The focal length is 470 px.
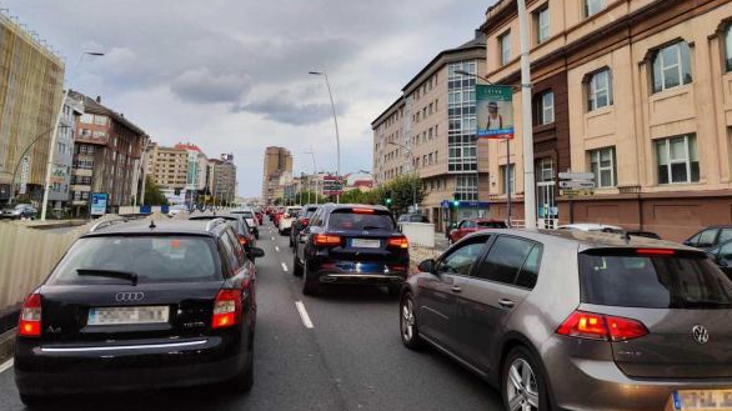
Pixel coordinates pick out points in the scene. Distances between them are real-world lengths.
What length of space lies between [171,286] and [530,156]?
8.54 metres

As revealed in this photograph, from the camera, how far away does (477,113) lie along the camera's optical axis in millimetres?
11078

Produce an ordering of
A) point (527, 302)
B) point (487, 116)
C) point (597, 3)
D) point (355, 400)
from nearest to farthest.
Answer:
point (527, 302), point (355, 400), point (487, 116), point (597, 3)

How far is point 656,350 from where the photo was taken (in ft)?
9.17

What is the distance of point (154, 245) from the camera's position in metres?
4.09

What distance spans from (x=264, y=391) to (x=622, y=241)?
324cm

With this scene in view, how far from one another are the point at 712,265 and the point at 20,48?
74.2 meters

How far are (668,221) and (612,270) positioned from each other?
17789 mm

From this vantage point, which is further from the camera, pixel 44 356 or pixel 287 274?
pixel 287 274

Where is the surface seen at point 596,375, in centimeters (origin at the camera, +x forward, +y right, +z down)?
(280, 140, 103)

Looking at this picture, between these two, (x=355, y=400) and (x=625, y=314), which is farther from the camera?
(x=355, y=400)

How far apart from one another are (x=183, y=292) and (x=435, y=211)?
5662 cm

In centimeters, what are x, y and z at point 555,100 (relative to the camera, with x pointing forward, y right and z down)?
(2411, 994, -551)

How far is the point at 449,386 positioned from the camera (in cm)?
440

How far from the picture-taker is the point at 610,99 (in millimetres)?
20960

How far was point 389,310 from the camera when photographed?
7.99 metres

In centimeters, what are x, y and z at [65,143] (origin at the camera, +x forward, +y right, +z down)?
(7742, -4904, -1023)

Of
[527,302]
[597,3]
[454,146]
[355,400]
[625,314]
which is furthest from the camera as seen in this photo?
[454,146]

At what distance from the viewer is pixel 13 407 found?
12.4ft

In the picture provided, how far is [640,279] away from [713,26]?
1814 centimetres

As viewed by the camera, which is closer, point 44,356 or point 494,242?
point 44,356

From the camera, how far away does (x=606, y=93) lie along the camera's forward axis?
21221 mm

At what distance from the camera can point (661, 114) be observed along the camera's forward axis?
18.3m
